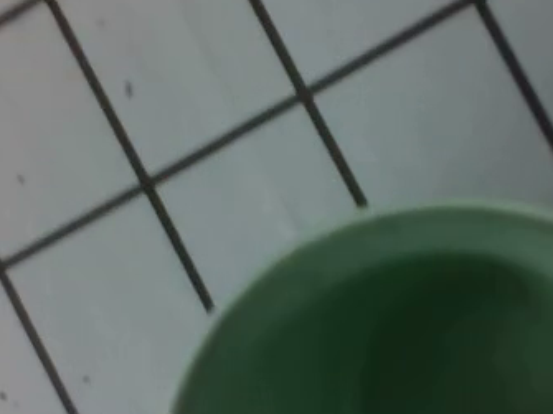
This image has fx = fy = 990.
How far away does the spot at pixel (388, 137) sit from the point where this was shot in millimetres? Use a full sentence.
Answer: In camera coordinates, the spot at pixel (388, 137) has a depth of 221 millimetres.
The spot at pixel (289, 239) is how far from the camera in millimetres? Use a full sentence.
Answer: The spot at pixel (289, 239) has a depth from the camera of 225 millimetres.
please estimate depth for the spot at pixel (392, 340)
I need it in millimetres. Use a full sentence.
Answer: The spot at pixel (392, 340) appears at a camera distance of 212 millimetres.
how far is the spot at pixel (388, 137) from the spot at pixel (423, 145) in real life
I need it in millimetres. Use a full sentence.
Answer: A string stretched from the spot at pixel (423, 145) to the spot at pixel (388, 137) would measure 8 millimetres.
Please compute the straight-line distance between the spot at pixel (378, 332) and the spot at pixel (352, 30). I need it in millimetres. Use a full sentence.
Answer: The segment joining the spot at pixel (378, 332) and the spot at pixel (352, 30) has a length of 67 millimetres.
